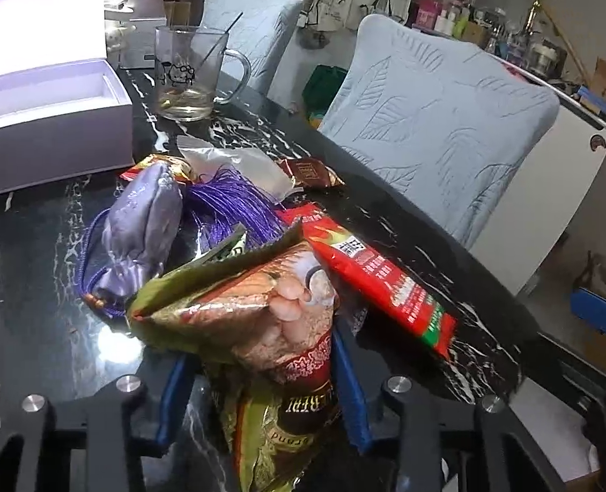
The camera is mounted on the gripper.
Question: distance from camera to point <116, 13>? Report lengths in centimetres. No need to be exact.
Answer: 36

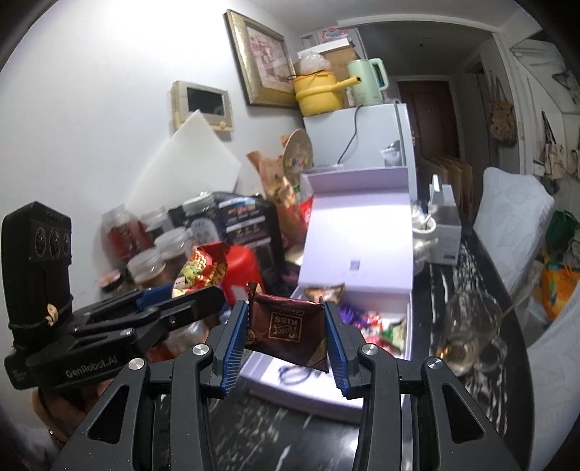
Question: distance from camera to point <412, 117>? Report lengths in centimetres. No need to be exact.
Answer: 273

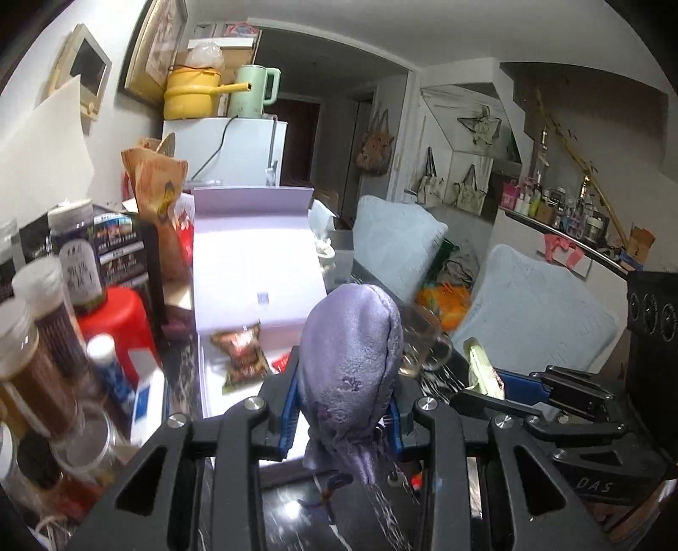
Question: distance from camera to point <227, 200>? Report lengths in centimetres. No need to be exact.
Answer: 42

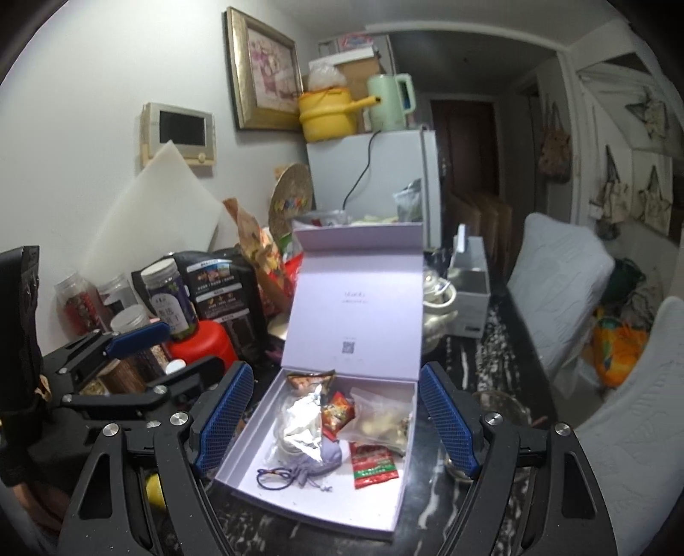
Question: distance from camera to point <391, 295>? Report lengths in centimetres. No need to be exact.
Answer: 42

